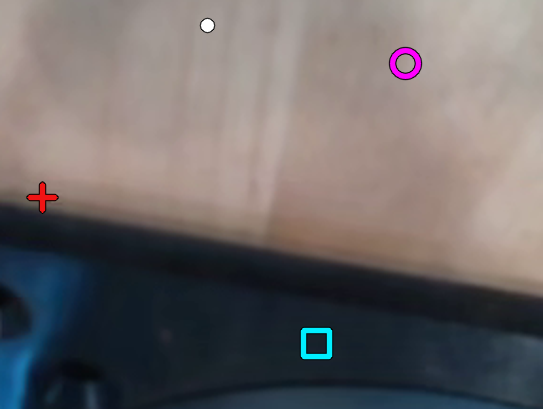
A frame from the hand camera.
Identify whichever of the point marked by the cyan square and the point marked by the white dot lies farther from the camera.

The point marked by the cyan square

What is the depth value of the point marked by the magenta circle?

11.7 centimeters

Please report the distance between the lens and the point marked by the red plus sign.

13.3 centimeters

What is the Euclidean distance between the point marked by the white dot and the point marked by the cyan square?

4.2 centimeters

